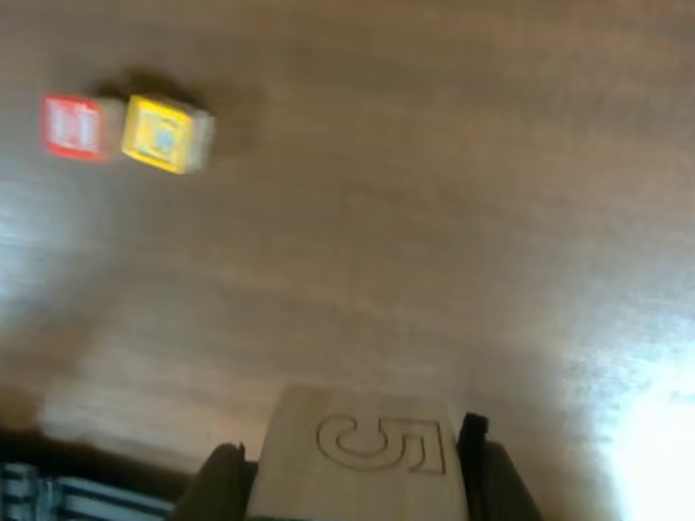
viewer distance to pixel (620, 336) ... 12 inches
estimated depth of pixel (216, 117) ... 12 inches
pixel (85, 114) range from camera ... 11 inches
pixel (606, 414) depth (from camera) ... 13 inches
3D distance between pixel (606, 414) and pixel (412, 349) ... 4 inches
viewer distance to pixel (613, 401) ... 13 inches
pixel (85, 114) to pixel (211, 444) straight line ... 8 inches
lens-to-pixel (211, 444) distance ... 14 inches
